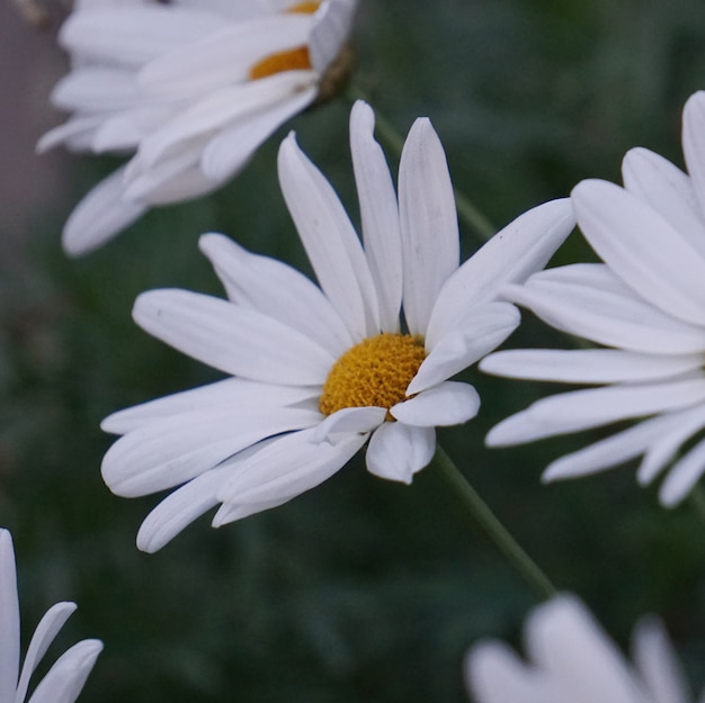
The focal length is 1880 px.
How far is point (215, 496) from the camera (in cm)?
17.8
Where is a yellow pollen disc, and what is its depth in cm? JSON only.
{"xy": [373, 373], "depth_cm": 18.8}
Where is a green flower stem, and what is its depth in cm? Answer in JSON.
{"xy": [493, 526], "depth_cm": 17.5}
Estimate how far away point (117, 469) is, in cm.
18.5
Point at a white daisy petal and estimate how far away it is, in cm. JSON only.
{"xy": [377, 215], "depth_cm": 19.0}
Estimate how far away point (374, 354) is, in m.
0.19
